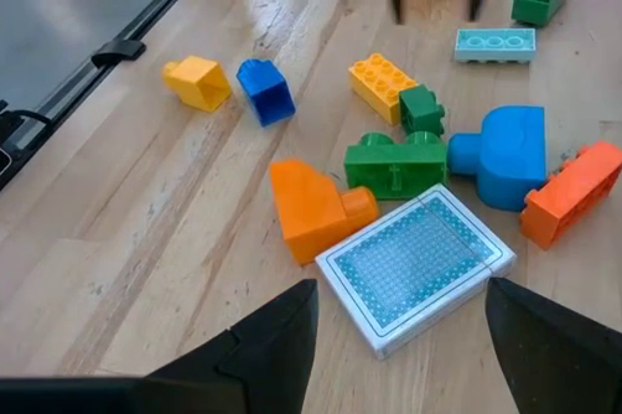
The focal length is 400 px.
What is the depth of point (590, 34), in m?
0.343
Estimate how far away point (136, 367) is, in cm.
22.5
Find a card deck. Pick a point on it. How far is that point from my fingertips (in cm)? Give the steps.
Where the fingertips would meet: pixel (401, 292), depth ≈ 10.9 cm
Card deck: pixel (416, 265), depth ≈ 21.9 cm
Ahead = object depth − fingertip depth = 21.9 − 10.9 = 11.0 cm
Right of the fingertips ≈ 1.9 cm
Down from the fingertips ≈ 0.4 cm
Distance = √(ahead² + right² + down²) = √(11.0² + 1.9² + 0.4²) = 11.2 cm
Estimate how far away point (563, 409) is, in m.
0.072
